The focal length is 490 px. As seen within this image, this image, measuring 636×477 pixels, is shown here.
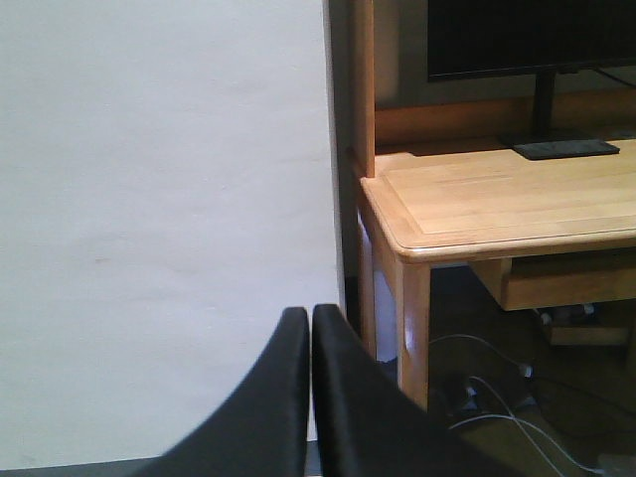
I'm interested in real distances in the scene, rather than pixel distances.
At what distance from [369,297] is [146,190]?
0.611m

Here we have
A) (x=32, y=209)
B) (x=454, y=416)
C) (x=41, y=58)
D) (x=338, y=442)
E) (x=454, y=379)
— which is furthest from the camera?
(x=454, y=379)

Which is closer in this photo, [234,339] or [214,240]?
[214,240]

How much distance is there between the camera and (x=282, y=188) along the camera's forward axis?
0.886 metres

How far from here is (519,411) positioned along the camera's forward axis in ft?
4.255

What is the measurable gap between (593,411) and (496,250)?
93.9 centimetres

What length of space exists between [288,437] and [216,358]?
1006 millimetres

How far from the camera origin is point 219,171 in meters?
0.869

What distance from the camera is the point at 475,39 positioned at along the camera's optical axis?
881 mm

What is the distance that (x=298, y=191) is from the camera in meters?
0.889

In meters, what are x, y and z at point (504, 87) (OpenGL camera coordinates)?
(0.442, 0.291, -1.119)

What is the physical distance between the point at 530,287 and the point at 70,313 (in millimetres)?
820

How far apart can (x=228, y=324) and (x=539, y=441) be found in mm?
823

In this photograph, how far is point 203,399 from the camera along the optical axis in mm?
1059

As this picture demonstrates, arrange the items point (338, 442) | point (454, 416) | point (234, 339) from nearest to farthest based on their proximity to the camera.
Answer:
point (338, 442) → point (234, 339) → point (454, 416)

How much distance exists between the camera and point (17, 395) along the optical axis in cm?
102.7

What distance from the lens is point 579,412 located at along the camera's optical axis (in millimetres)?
1278

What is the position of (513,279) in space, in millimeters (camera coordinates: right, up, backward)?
(273, -84, -661)

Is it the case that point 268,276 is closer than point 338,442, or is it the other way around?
point 338,442

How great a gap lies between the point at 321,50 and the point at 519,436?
1046 millimetres

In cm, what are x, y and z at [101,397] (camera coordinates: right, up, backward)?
(-43.3, -37.9, -103.9)

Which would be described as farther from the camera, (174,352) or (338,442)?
(174,352)

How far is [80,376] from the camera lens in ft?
3.333
